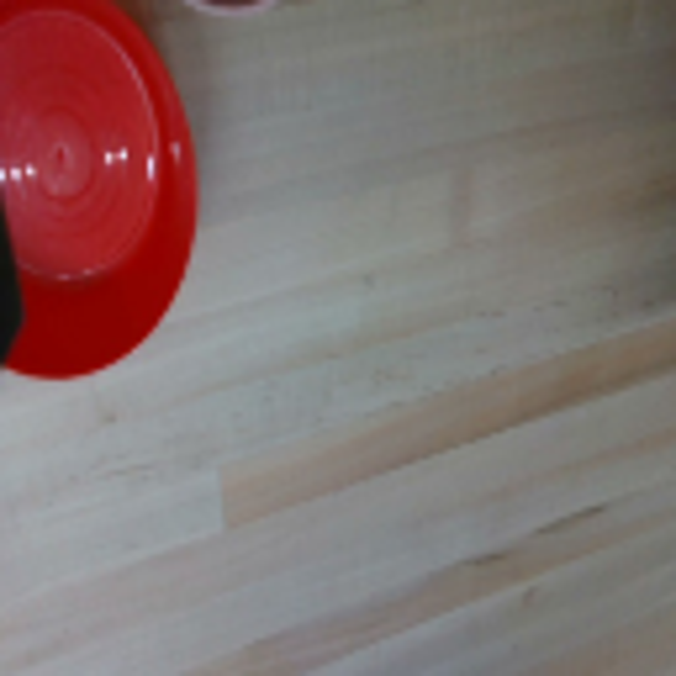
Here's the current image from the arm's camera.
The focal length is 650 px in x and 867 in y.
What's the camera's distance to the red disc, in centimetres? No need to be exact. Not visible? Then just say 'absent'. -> around 34 cm
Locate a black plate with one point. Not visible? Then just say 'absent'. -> absent
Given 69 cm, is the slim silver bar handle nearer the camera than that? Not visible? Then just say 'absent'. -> absent
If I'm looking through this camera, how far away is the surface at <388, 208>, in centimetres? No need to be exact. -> around 39 cm
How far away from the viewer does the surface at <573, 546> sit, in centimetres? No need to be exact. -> around 52 cm
